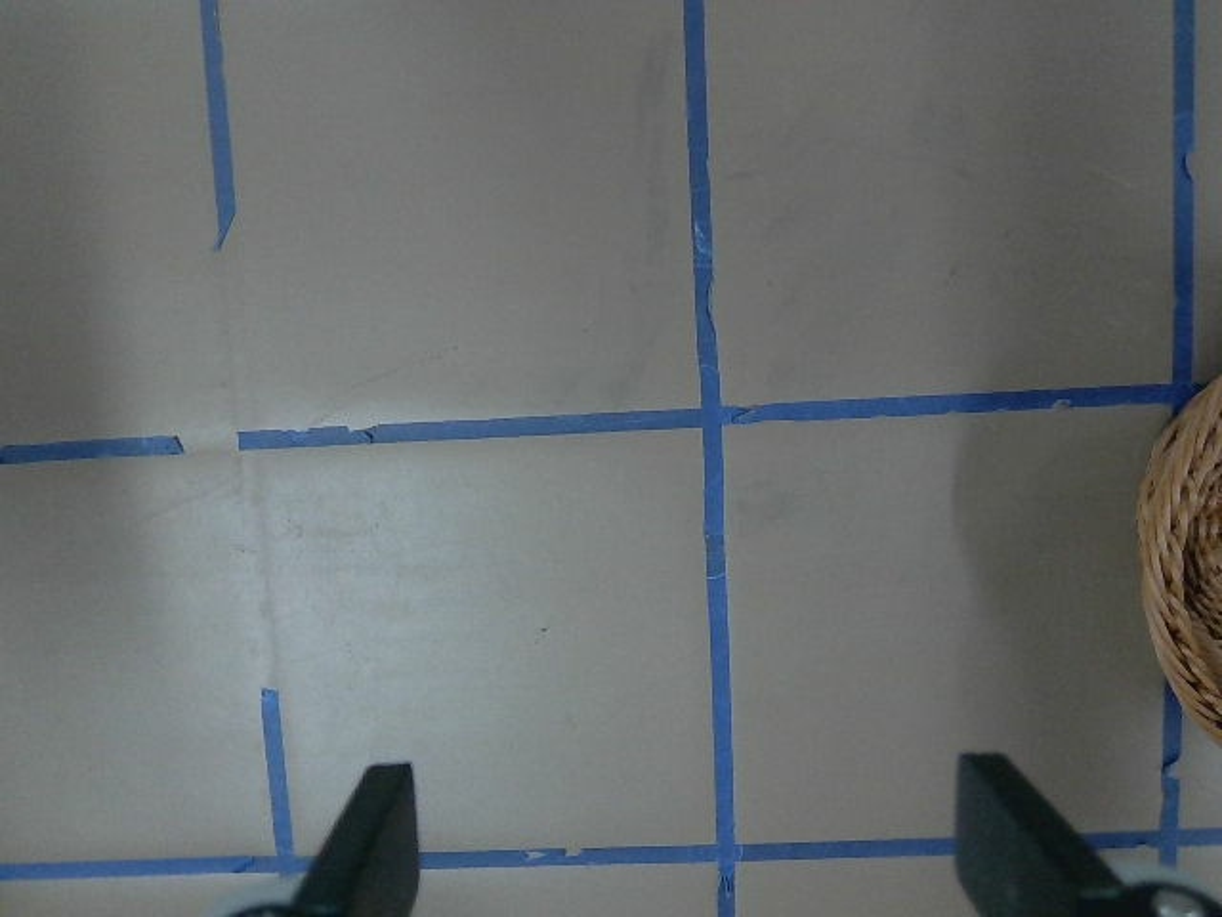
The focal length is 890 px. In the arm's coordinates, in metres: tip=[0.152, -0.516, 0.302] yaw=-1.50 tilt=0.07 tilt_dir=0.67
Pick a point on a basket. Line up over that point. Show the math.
Basket: at (1180, 488)
Spot straight below the gripper: (665, 540)
Gap right in the picture ~ 0.220 m
Gap up in the picture ~ 0.031 m
Picture right, in the arm's axes = (cos(yaw), sin(yaw)) = (cos(-1.50), sin(-1.50)) = (0.071, -0.997)
Picture up, in the arm's axes = (-sin(yaw), cos(yaw)) = (0.997, 0.071)
Move = gap right * picture right + gap up * picture up = 0.220 * (0.071, -0.997) + 0.031 * (0.997, 0.071) = (0.047, -0.217) m
Goal = tip + move = (0.152, -0.516) + (0.047, -0.217) = (0.199, -0.733) m
Length of the move = sqrt(0.047**2 + (-0.217)**2) = 0.222 m
Lined up already (within 0.02 m)? 0.222 >= 0.02, so no
